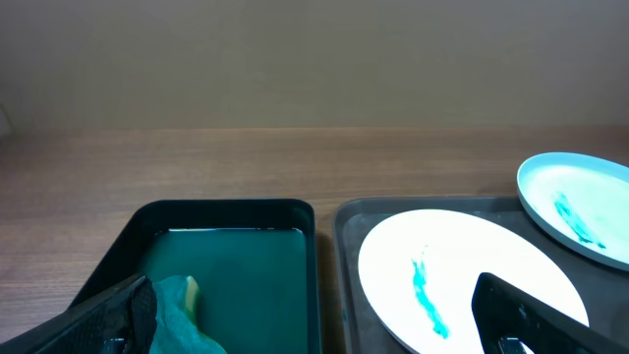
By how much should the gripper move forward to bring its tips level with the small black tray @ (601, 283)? Approximately 15.9 cm
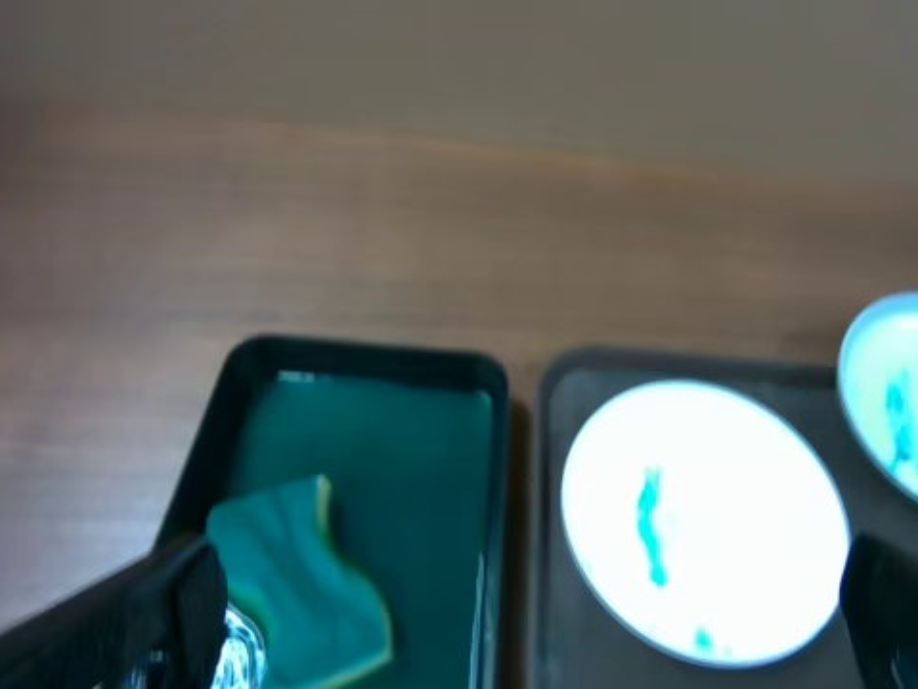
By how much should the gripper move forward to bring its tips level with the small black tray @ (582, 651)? Approximately 17.0 cm
